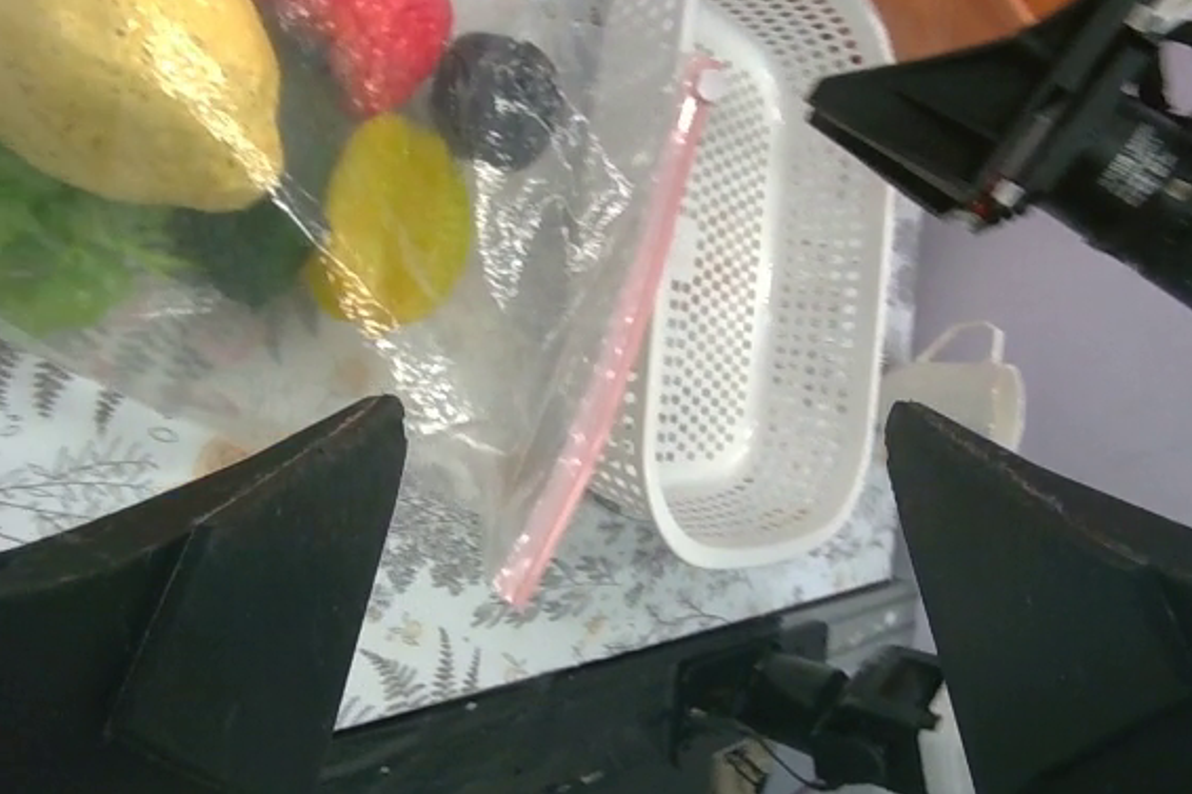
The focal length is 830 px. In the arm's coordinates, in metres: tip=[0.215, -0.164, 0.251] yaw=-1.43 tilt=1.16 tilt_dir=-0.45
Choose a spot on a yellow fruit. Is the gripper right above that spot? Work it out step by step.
Yellow fruit: pixel (135, 70)
Where the gripper would land: (143, 368)
Gap right in the picture ≈ -0.037 m
Gap up in the picture ≈ 0.079 m
Picture right, in the arm's axes = (cos(yaw), sin(yaw)) = (cos(-1.43), sin(-1.43)) = (0.140, -0.990)
Picture up, in the arm's axes = (-sin(yaw), cos(yaw)) = (0.990, 0.140)
Move = gap right · picture right + gap up · picture up = -0.037 · (0.140, -0.990) + 0.079 · (0.990, 0.140) = (0.073, 0.048) m
New position = tip + move = (0.215, -0.164) + (0.073, 0.048) = (0.288, -0.116) m
Distance to move = √(0.073² + 0.048²) = 0.087 m
Lined up (within 0.02 m)? 0.087 ≥ 0.02, so no
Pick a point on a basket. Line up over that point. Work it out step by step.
Basket: pixel (740, 441)
Where the gripper would land: (143, 368)
Gap right in the picture ≈ 0.378 m
Gap up in the picture ≈ -0.069 m
Picture right, in the arm's axes = (cos(yaw), sin(yaw)) = (cos(-1.43), sin(-1.43)) = (0.140, -0.990)
Picture up, in the arm's axes = (-sin(yaw), cos(yaw)) = (0.990, 0.140)
Move = gap right · picture right + gap up · picture up = 0.378 · (0.140, -0.990) + (-0.069) · (0.990, 0.140) = (-0.015, -0.384) m
New position = tip + move = (0.215, -0.164) + (-0.015, -0.384) = (0.200, -0.548) m
Distance to move = √((-0.015)² + (-0.384)²) = 0.384 m
Lined up before the move (within 0.02 m)? 0.384 ≥ 0.02, so no
